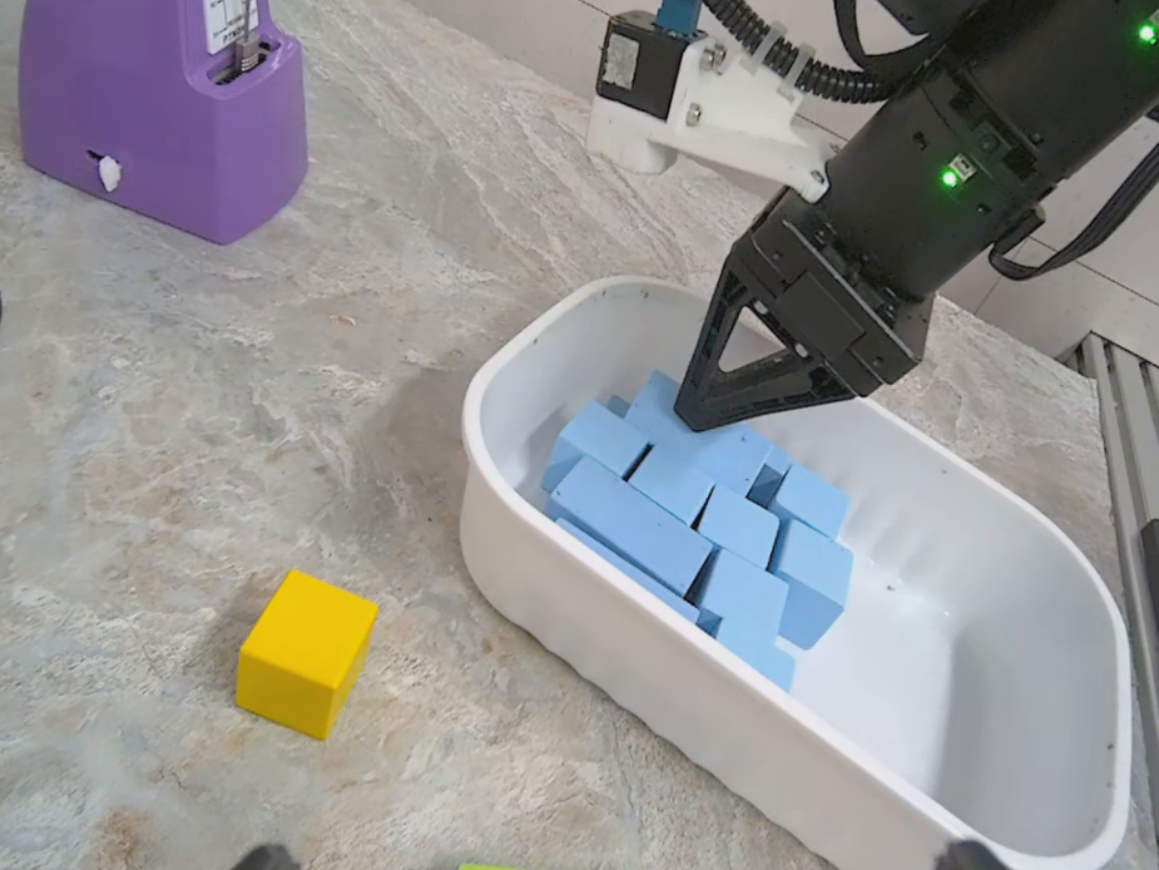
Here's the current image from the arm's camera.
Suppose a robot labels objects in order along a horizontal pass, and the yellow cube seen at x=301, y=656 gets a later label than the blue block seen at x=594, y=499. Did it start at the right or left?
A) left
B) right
B) right
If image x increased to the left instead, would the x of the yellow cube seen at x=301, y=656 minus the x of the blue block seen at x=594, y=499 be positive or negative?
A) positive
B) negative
A) positive
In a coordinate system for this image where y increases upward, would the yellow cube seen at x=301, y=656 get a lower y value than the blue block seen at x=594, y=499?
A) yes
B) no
A) yes
